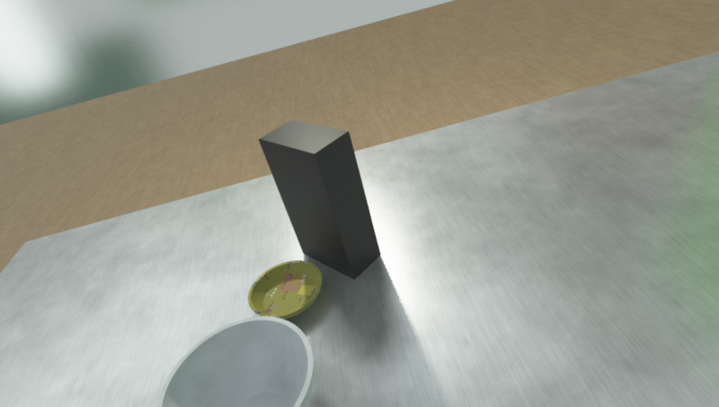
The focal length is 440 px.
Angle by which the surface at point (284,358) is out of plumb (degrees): 36
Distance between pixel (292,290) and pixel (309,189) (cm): 12
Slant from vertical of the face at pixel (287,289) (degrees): 90
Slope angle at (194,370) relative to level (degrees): 70
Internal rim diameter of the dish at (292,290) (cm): 7
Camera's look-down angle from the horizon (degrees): 33
